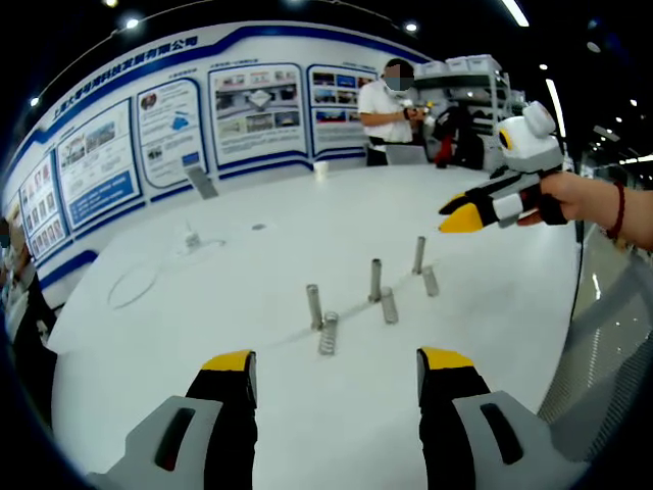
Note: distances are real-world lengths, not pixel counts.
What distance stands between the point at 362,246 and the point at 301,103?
2.17 metres

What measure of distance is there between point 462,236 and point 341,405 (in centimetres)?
40.6

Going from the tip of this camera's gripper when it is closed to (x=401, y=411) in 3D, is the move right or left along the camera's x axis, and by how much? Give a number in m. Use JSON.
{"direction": "right", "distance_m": 0.054}

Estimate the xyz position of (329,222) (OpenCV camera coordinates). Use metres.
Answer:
(-0.008, -0.067, 0.506)

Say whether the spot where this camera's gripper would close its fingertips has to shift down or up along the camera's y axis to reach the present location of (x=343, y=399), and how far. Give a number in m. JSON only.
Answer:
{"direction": "down", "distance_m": 0.071}

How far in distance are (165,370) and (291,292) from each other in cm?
20.3

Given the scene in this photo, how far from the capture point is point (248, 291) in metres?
0.30

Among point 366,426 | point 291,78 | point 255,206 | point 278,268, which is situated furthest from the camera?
point 291,78

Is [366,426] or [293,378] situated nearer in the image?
[366,426]

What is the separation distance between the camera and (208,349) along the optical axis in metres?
0.20

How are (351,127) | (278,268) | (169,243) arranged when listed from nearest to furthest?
1. (278,268)
2. (169,243)
3. (351,127)

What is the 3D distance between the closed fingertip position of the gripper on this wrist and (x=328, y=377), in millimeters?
86

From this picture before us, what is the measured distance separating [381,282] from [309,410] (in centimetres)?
19.8

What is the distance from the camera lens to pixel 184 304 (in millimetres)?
271

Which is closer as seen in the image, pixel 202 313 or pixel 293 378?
pixel 293 378

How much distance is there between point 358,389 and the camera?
0.537ft

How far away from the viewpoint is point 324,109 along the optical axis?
203.1cm

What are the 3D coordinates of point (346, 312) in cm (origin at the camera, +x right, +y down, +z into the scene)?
(1.7, 7.5, 25.2)

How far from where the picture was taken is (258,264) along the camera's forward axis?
0.36 meters

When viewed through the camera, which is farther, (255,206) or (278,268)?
(255,206)

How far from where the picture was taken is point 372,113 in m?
1.32

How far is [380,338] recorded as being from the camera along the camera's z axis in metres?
0.21

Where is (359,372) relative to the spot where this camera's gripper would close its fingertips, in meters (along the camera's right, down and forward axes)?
(0.022, 0.056, 0.064)

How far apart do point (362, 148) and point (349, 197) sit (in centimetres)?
212.0

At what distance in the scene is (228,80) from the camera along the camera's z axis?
1411 millimetres

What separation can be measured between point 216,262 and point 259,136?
6.391 feet

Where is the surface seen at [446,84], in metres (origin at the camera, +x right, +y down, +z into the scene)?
(1.426, -2.077, 1.822)
